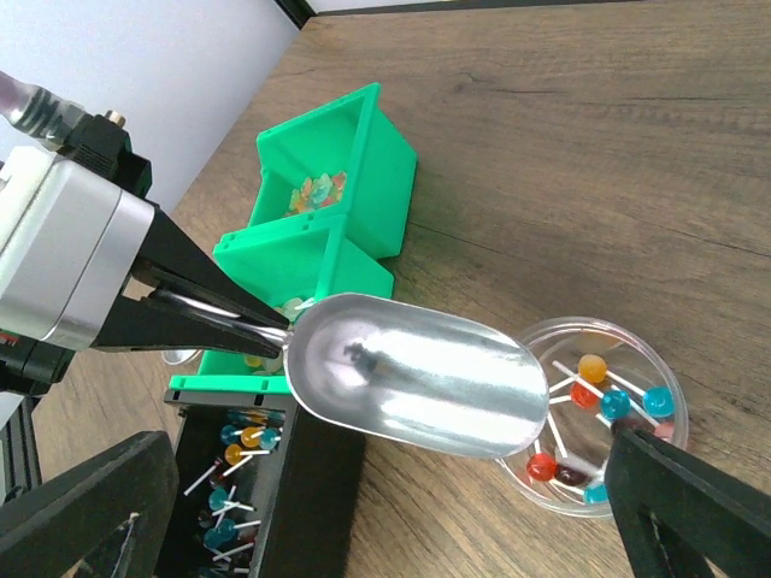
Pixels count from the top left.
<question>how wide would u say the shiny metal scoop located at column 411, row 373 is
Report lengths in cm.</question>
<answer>I'd say 5.7 centimeters.</answer>
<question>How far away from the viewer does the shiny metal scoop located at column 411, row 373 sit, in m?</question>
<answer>0.209 meters or so.</answer>
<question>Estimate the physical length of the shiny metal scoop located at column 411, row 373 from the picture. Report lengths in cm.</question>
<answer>Best guess, 11.8 centimeters.</answer>
